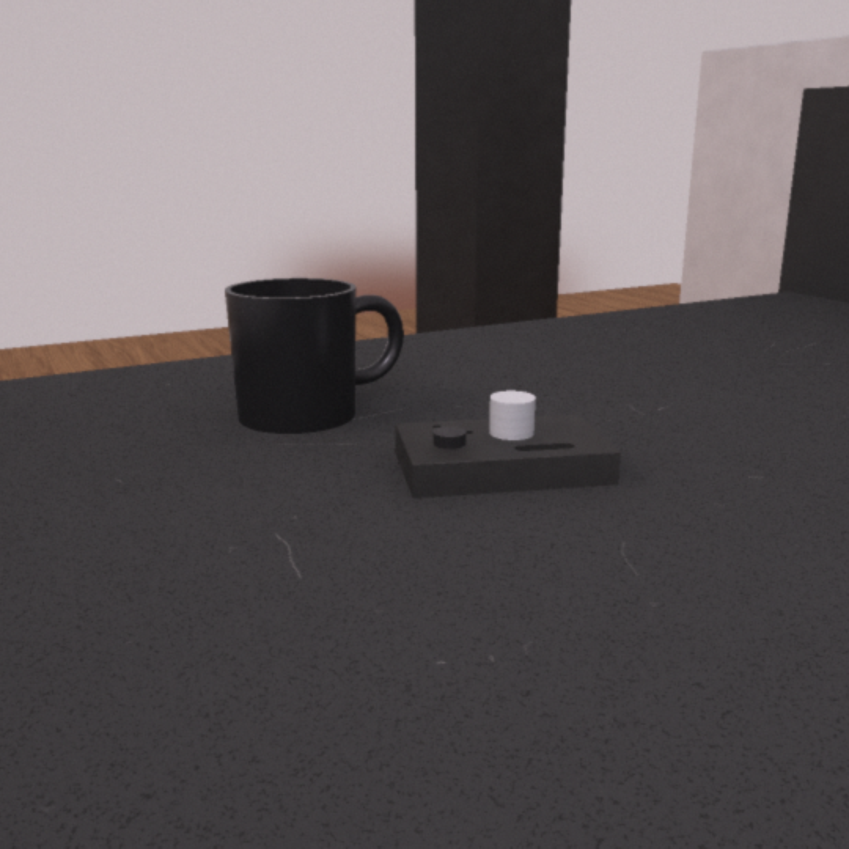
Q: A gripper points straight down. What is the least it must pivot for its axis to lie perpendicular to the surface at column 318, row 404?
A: 88°.
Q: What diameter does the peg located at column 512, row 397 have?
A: 2.3 centimetres.
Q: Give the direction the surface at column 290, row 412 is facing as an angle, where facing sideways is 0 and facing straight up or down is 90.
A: 2°.
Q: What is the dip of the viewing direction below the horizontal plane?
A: 18°.
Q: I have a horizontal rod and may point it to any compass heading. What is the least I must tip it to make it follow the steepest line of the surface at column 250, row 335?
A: 88°.
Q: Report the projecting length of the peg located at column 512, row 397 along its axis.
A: 1.9 centimetres.
